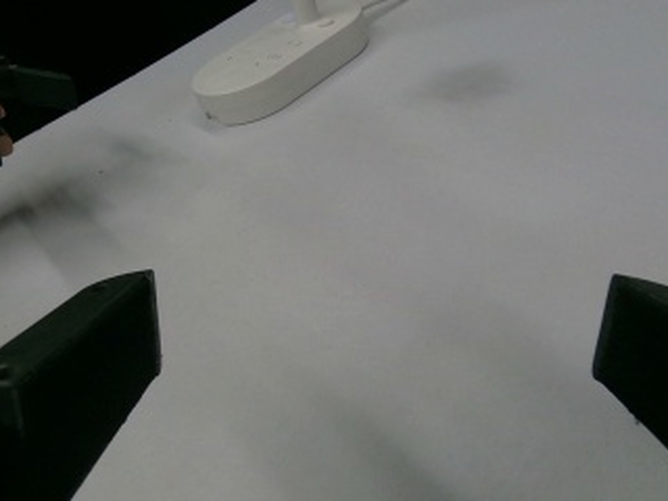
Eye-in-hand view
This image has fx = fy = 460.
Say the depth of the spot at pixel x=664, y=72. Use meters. 0.270 m
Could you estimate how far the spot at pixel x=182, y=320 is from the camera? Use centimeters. 24.3 cm
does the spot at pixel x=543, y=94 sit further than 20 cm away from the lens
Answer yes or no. yes
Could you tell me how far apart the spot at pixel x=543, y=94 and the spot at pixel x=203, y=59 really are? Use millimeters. 394 mm
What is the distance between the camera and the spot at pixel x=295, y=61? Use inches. 14.6 in
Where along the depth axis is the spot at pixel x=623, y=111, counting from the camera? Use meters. 0.256 m
